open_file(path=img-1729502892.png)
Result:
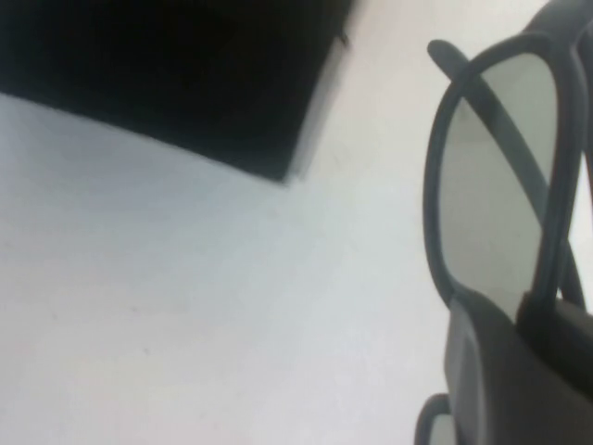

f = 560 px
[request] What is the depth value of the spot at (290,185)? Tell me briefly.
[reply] Approximately 25.4 cm.
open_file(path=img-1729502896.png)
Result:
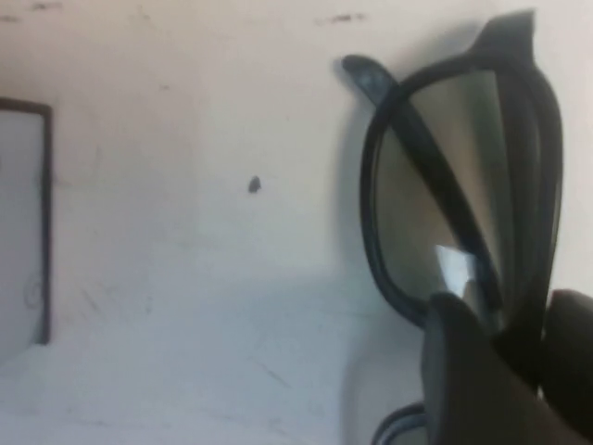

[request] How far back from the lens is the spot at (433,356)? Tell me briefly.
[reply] I'd say 10.8 cm.
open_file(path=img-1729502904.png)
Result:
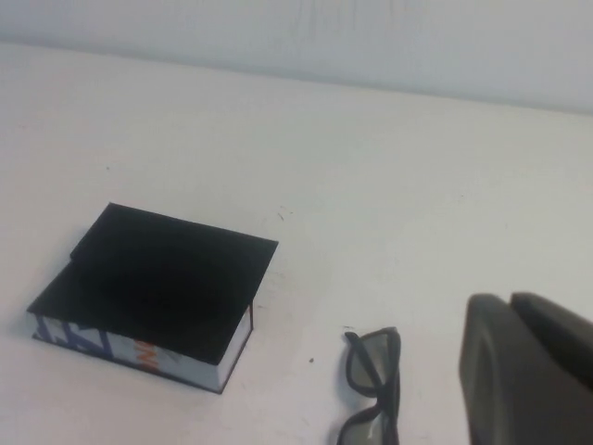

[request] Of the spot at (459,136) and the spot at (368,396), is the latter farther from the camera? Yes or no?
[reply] no
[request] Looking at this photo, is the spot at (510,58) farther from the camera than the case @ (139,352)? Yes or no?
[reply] yes
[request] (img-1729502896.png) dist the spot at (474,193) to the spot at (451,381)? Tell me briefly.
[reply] Just about 6.5 cm.
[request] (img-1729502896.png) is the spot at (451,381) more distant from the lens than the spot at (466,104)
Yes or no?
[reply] no
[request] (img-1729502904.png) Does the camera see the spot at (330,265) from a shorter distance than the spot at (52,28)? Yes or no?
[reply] yes
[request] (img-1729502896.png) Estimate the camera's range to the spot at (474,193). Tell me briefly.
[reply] Around 13.5 cm.
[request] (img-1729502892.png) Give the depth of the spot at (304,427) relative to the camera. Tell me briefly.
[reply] 28.0 cm.
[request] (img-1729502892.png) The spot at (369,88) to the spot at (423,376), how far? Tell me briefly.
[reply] The distance is about 13.2 cm.
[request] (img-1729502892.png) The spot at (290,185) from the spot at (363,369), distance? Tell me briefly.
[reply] Straight line: 9.3 cm.
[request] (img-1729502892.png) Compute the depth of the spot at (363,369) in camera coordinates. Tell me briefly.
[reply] Depth: 26.6 cm.
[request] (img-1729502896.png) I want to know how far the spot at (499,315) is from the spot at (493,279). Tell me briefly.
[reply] 0.9 cm
